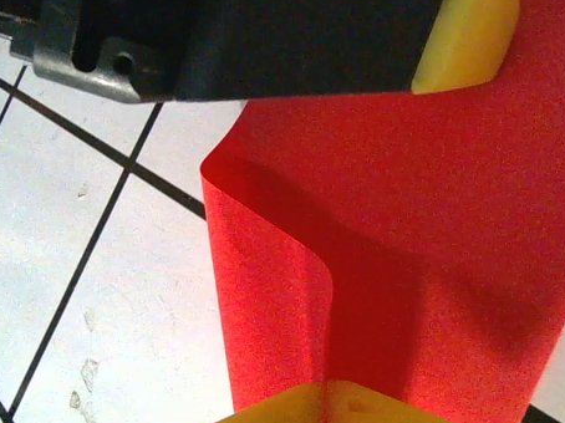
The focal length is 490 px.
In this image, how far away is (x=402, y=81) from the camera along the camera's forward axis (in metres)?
0.078

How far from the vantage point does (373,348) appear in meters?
0.103

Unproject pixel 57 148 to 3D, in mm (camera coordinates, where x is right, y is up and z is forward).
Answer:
(-87, 24, 197)

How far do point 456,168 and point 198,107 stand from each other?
0.087 metres

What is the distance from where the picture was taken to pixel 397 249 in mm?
105

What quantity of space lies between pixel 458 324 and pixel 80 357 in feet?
0.403

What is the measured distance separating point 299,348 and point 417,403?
3.0 cm

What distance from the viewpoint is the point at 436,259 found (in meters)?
0.100

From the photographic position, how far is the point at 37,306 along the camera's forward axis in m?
0.180

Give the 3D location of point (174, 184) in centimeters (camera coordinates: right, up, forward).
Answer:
(-3.3, 0.8, 15.5)

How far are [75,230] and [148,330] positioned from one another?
0.054m

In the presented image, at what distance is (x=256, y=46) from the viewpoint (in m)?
0.070

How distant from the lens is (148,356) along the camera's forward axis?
14.4 cm

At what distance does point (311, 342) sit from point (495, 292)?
4.2 cm

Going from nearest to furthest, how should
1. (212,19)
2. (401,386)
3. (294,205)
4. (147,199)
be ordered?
(212,19) < (401,386) < (294,205) < (147,199)

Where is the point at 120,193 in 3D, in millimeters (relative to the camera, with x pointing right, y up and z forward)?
(-54, 6, 169)

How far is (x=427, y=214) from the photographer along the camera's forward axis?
0.103m

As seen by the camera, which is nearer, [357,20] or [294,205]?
[357,20]

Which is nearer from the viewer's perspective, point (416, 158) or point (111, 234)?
point (416, 158)

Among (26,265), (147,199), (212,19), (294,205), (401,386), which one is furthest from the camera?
(26,265)

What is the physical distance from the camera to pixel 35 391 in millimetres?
170

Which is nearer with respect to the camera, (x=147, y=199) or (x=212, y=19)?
(x=212, y=19)
